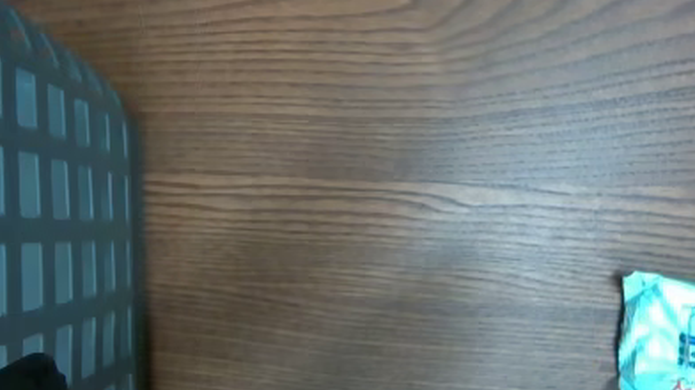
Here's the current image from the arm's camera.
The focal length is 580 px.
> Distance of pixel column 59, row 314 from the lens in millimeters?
246
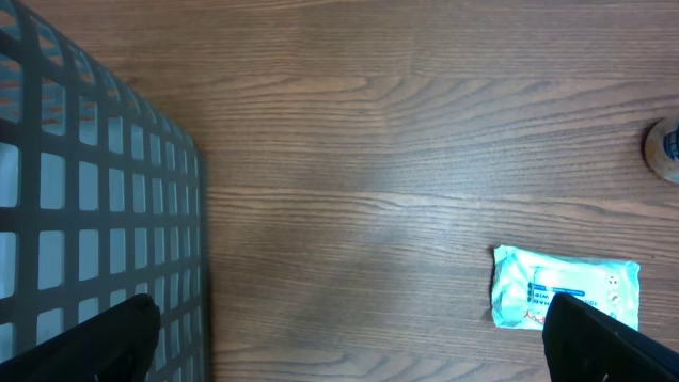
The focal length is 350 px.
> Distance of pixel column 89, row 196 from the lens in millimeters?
186
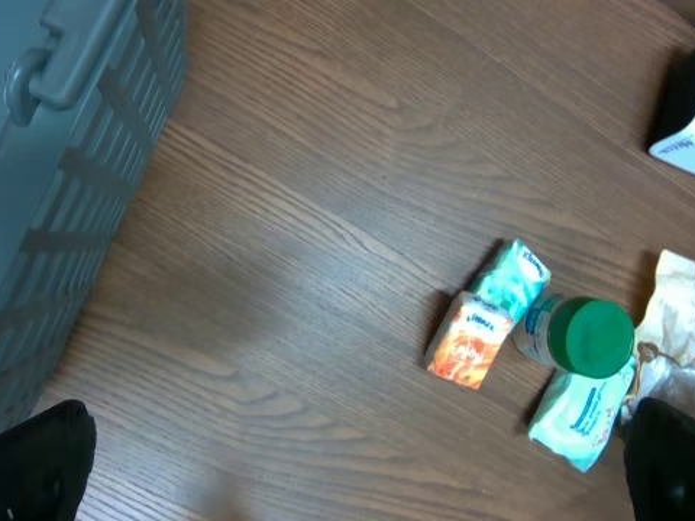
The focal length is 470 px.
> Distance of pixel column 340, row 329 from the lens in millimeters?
423
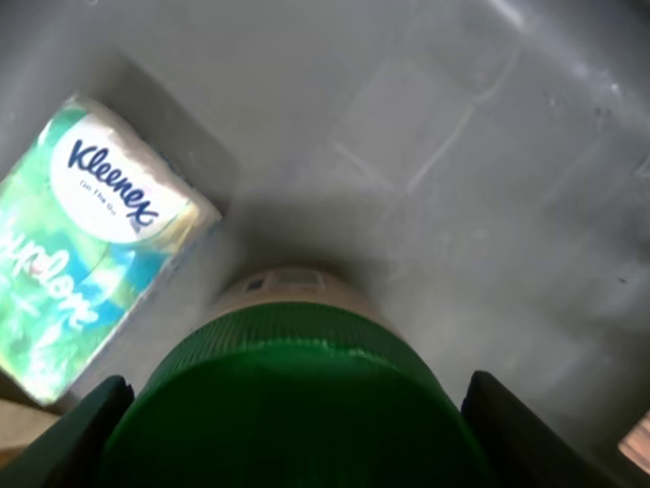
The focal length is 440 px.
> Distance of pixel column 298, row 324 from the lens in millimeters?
72
